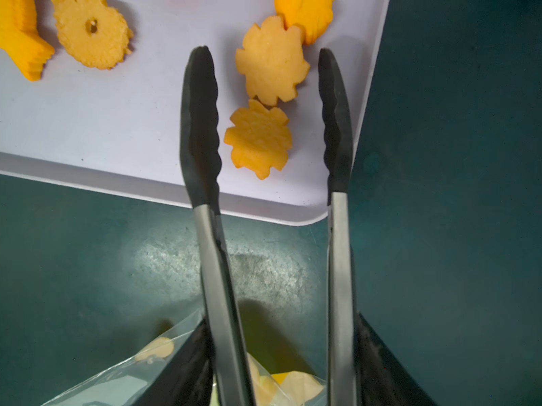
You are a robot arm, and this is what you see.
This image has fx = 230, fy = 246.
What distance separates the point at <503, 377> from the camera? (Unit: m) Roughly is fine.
0.19 m.
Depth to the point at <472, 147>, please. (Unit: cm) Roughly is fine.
15 cm.
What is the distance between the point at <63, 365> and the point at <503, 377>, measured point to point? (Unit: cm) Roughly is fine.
39 cm.
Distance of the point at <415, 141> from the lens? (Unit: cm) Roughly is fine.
16 cm.
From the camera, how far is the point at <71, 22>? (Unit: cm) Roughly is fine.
14 cm.
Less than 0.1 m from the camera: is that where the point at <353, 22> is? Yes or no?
No.
